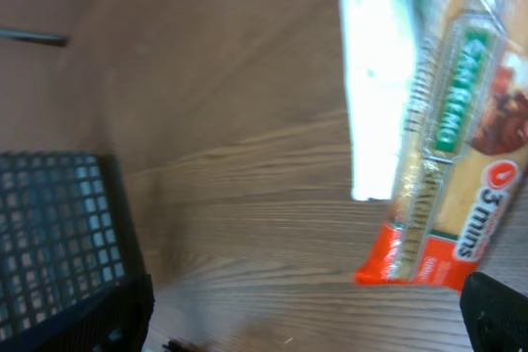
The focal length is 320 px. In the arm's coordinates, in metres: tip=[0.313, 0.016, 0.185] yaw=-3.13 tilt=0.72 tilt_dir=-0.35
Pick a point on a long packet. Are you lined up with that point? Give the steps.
Long packet: at (500, 48)
Spot straight below the gripper: (443, 198)
Error right in the image ≈ 0.023 m
Error up in the image ≈ 0.086 m
Image right, in the arm's axes = (cos(yaw), sin(yaw)) = (cos(-3.13), sin(-3.13)) = (-1.000, -0.012)
Image up, in the arm's axes = (-sin(yaw), cos(yaw)) = (0.012, -1.000)
Move = error right × image right + error up × image up = 0.023 × (-1.000, -0.012) + 0.086 × (0.012, -1.000) = (-0.022, -0.086) m
Target = tip + move = (0.313, 0.016) + (-0.022, -0.086) = (0.291, -0.070) m
Length of the move = √((-0.022)² + (-0.086)²) = 0.089 m
Lined up (within 0.02 m)? 0.089 ≥ 0.02, so no
